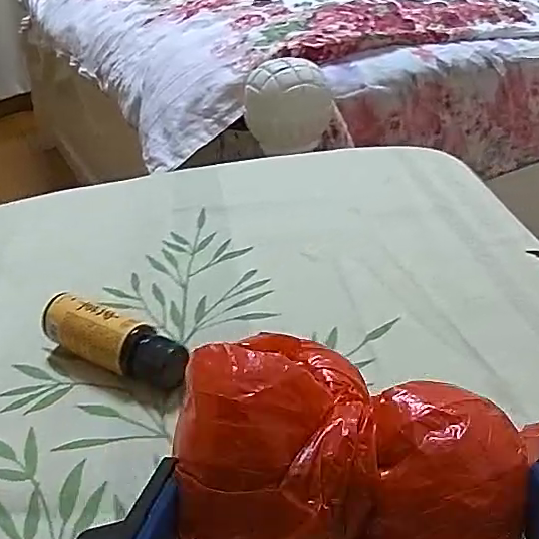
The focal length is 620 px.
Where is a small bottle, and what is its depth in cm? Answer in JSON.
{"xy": [88, 330], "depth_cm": 23.5}
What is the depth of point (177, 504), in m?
0.101
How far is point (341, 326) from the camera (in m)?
0.271
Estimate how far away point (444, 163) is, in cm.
41.8
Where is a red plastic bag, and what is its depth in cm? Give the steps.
Location: (295, 466)
Opposite edges: (176, 432), (524, 505)
Apparent size = sqrt((524 - 176)**2 + (505 - 432)**2) = 356 px
Real size ~ 6.3 cm
Distance = focal length * real size / apparent size = 620 * 6.3 / 356 = 11.0 cm
